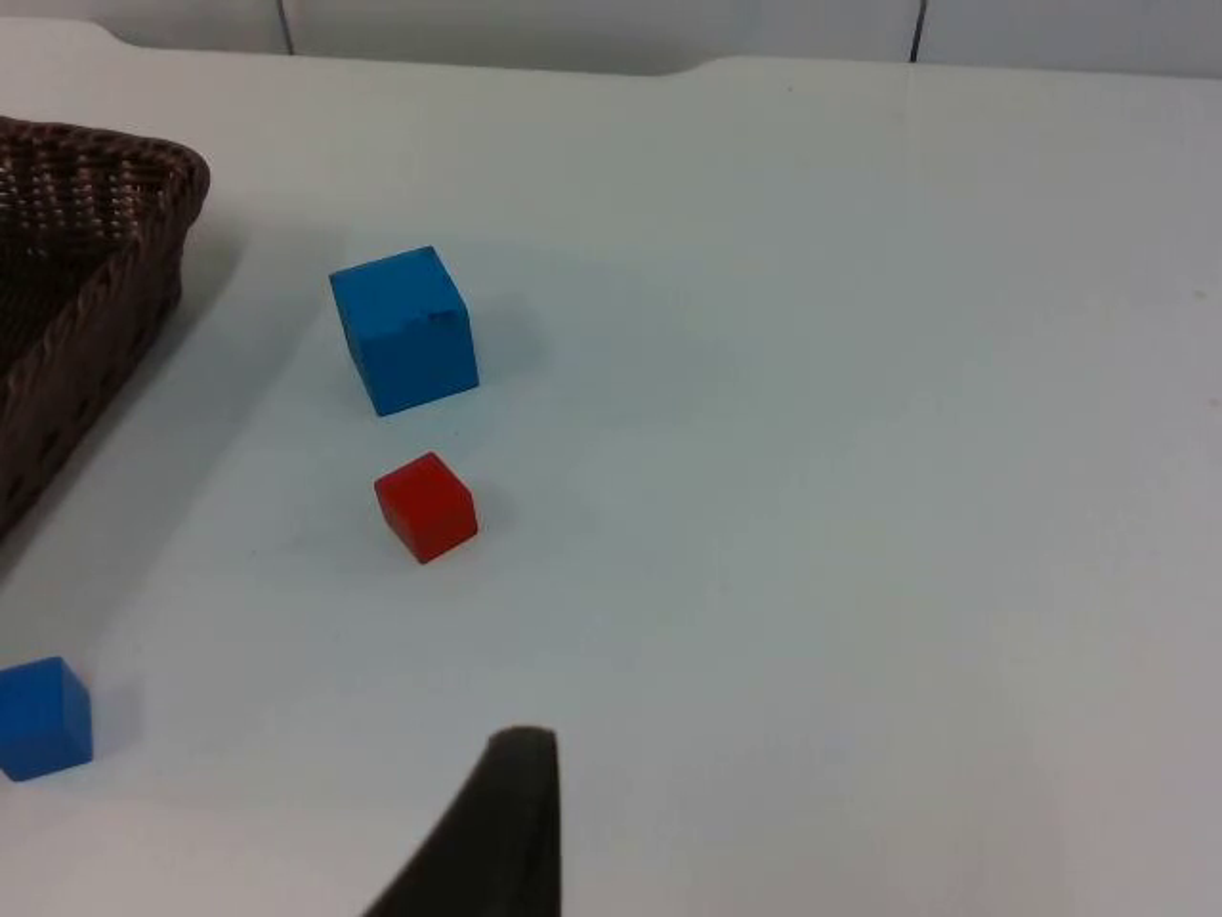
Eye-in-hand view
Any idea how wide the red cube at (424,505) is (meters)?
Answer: 0.035 m
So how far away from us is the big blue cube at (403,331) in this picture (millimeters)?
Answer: 498 mm
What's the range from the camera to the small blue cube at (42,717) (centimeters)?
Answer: 40.2 cm
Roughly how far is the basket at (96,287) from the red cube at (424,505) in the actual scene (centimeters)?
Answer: 16.2 cm
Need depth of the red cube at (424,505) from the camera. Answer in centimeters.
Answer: 46.4 cm
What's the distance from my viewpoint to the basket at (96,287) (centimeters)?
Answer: 47.8 cm
